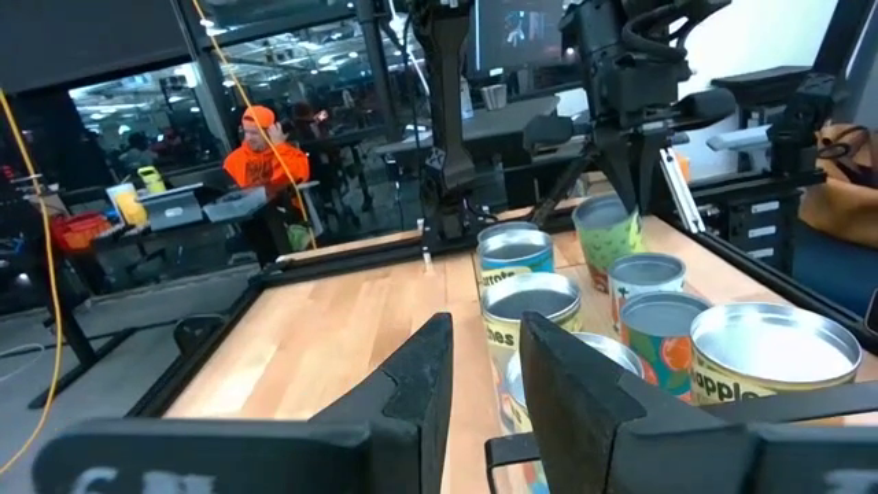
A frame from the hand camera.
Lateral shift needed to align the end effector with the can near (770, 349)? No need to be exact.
right: 149 millimeters
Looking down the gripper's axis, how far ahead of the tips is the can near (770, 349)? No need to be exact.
89 millimeters
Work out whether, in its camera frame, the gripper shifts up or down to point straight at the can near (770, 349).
down
